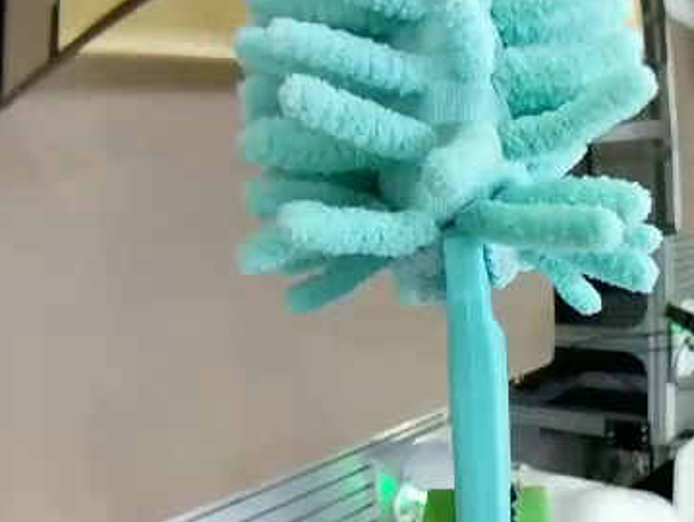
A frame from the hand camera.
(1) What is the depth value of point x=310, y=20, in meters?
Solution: 0.135
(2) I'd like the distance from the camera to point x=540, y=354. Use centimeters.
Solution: 104.1
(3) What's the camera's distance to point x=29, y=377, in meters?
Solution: 0.529
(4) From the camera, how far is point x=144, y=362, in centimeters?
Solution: 60.2
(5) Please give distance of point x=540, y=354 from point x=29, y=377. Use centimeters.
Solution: 75.8
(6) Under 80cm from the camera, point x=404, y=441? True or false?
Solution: False.
